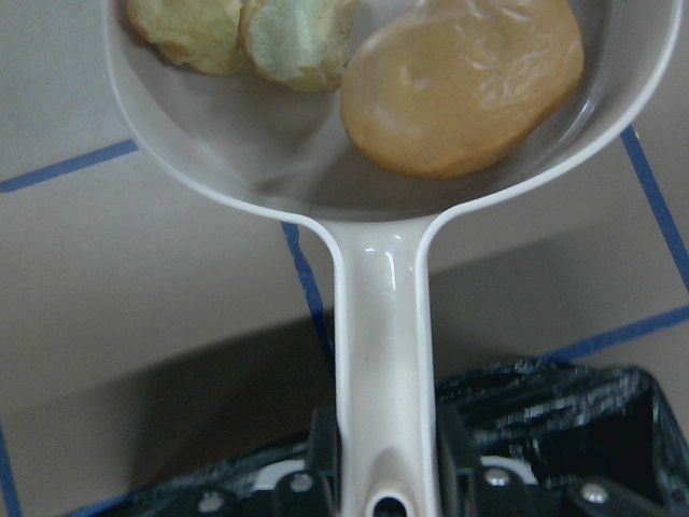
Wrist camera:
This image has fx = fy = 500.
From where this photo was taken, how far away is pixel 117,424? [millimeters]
About 368 millimeters from the camera.
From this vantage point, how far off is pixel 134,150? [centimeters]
Roughly 39.3 centimeters from the viewpoint.
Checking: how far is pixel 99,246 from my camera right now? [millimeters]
Close to 385 millimeters.
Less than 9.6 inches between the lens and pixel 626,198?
Nope
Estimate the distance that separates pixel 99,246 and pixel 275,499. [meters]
Estimated: 0.333 meters.
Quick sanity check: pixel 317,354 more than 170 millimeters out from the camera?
Yep
